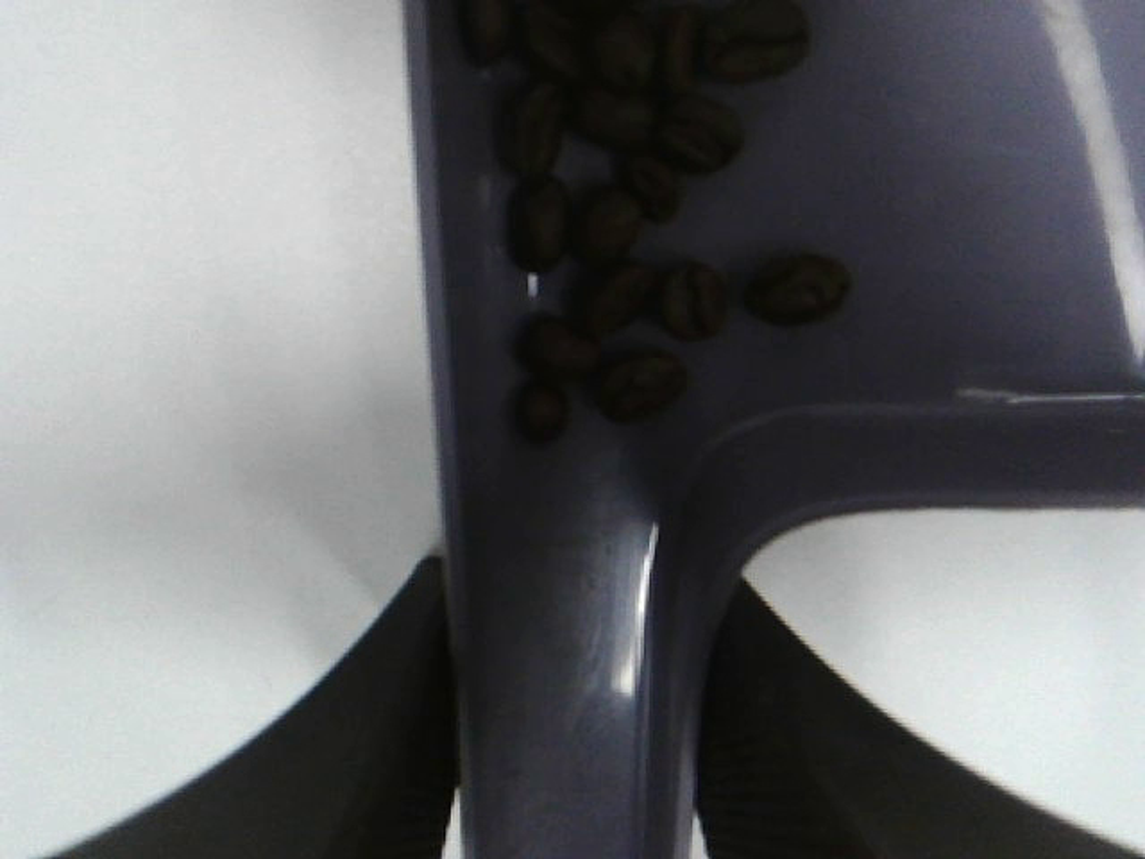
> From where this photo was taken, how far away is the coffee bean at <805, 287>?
120 mm
